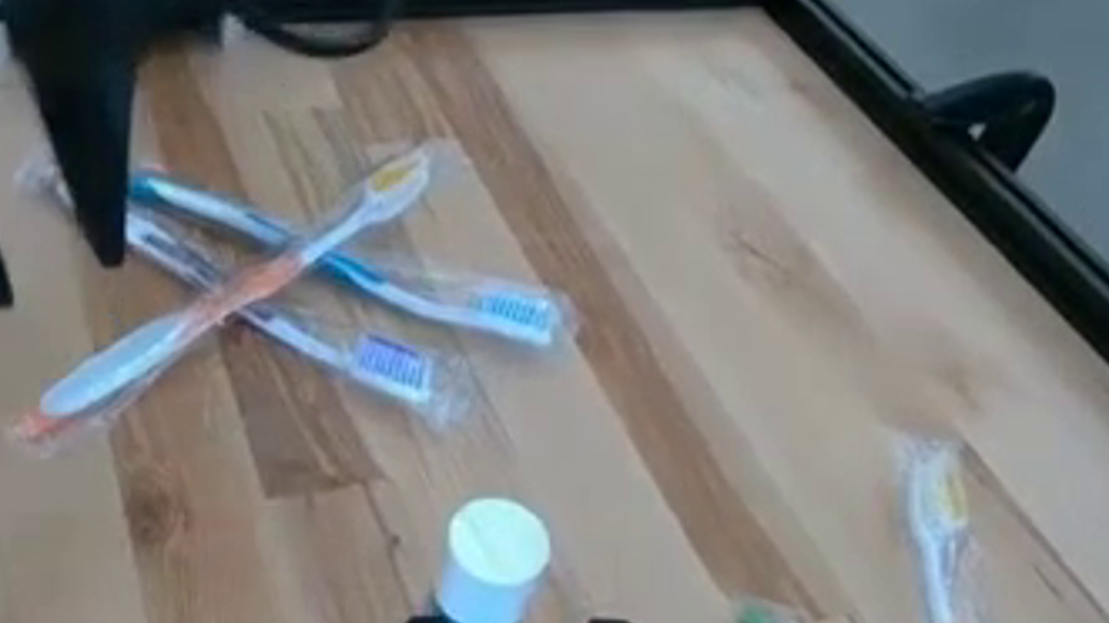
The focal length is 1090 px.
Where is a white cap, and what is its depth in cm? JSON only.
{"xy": [494, 534], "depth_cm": 23.4}
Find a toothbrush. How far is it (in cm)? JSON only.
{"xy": [142, 353], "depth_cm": 37.2}
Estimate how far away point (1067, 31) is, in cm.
272.5
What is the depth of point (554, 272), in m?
0.44
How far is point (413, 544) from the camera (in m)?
0.34
